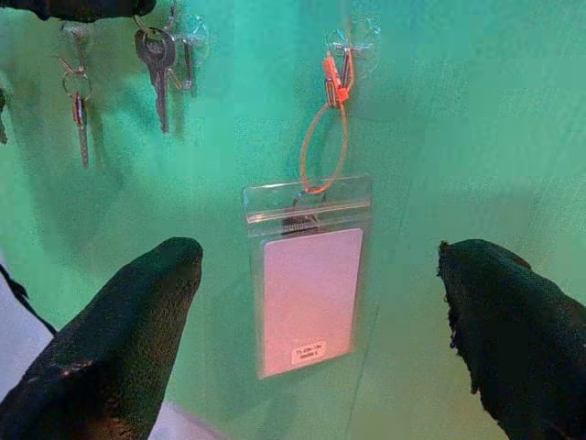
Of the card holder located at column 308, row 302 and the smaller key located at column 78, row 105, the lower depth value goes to the card holder.
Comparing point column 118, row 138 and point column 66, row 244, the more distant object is point column 66, row 244.
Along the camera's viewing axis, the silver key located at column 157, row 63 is 204 millimeters out.
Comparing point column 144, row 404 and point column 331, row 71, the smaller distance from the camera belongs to point column 144, row 404.
